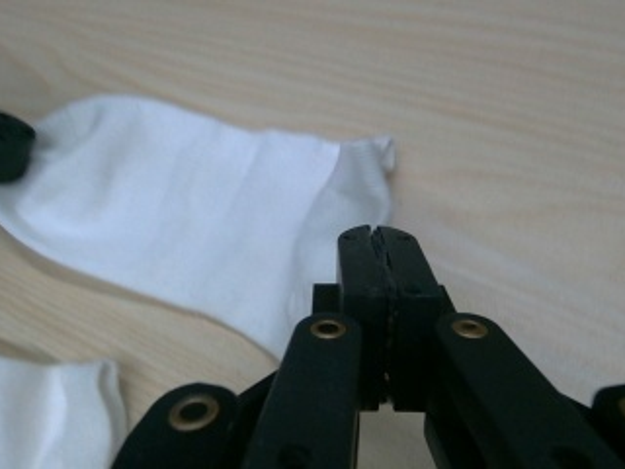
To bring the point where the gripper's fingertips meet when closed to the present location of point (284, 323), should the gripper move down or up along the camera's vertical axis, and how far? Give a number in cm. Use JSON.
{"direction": "down", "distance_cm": 2.1}

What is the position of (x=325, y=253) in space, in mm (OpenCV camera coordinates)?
(4, 6, 127)

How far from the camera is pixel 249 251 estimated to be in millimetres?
156

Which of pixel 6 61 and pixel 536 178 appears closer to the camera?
pixel 536 178

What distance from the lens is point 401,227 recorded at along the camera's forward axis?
15.4cm

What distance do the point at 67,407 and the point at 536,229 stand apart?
165mm

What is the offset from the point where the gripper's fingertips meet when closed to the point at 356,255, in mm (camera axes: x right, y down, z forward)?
(-6, -2, -28)

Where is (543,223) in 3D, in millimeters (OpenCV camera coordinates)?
(83, -4, 147)

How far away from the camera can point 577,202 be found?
14.9cm

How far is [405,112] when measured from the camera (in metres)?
0.18

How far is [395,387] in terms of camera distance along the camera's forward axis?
75 millimetres

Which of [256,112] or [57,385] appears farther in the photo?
[256,112]

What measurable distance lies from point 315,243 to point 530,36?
156 millimetres

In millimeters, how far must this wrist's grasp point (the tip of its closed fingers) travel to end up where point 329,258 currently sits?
18

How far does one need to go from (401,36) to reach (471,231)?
4.47 inches

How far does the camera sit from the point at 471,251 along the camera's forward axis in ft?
0.48

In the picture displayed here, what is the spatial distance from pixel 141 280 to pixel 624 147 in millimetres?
190

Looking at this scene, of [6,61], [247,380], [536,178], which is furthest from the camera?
[6,61]

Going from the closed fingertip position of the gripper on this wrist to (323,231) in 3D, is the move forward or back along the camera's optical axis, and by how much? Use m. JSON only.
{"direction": "forward", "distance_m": 0.018}

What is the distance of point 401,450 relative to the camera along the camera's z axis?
0.12 m

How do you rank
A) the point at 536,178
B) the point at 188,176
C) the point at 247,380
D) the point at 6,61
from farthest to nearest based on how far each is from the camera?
the point at 6,61 > the point at 188,176 > the point at 536,178 > the point at 247,380

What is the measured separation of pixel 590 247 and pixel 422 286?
0.332ft

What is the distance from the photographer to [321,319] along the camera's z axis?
0.234ft

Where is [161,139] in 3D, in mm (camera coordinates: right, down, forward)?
(-66, -41, 188)

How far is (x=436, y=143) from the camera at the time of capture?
0.17 metres

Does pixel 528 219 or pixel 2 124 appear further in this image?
pixel 2 124
